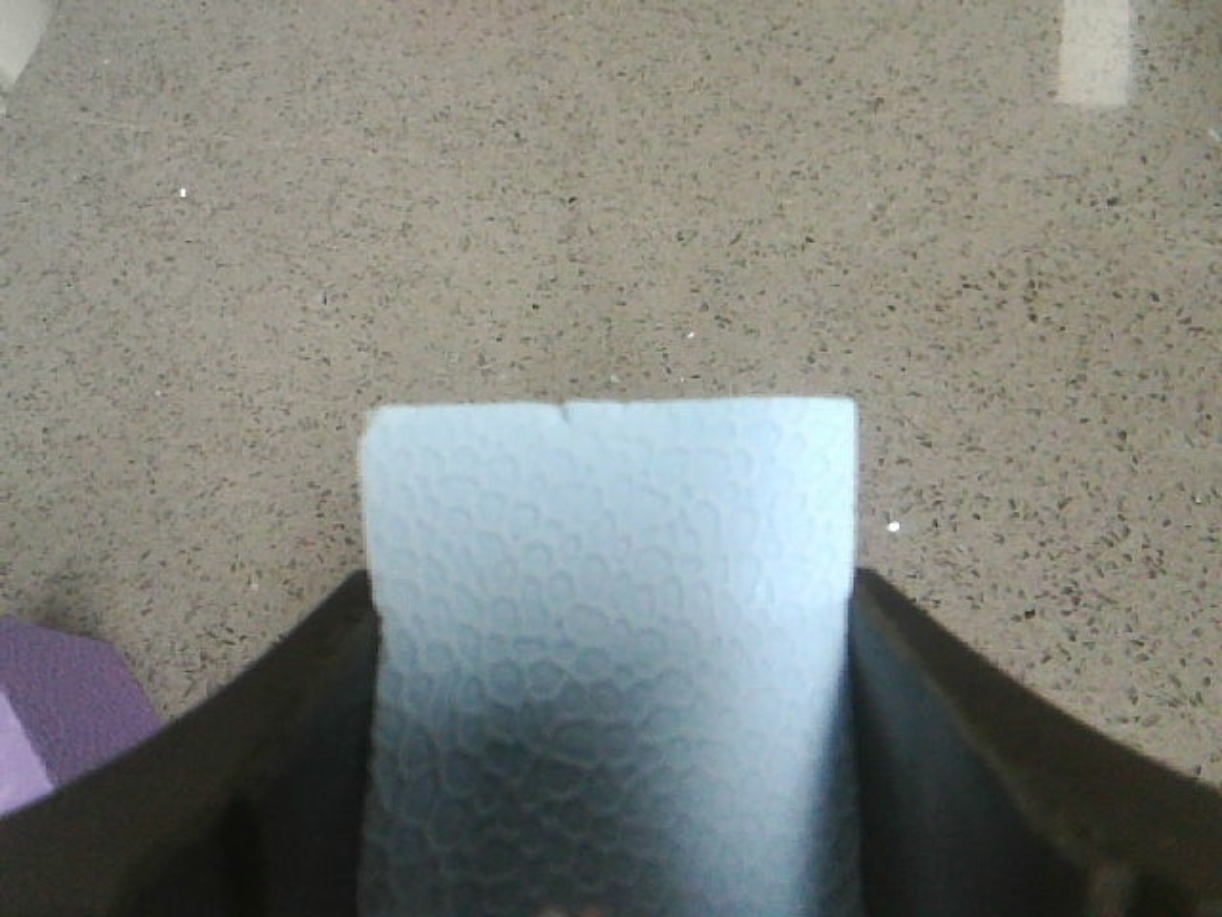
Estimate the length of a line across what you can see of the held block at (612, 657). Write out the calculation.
Physical span ≈ 5.1 cm
Edge pixels: (379, 657), (846, 657)
Span in the image = 846 - 379 = 467 px
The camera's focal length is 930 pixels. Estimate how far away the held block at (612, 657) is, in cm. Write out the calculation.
Distance from the camera = focal length * physical span / span in the image = 930 * 5.1 / 467 = 10.2 cm
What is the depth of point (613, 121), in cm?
32.6
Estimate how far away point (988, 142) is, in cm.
30.2
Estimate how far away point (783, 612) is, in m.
0.101
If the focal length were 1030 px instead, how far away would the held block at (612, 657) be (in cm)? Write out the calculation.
Distance from the camera = focal length * physical span / span in the image = 1030 * 5.1 / 467 = 11.2 cm
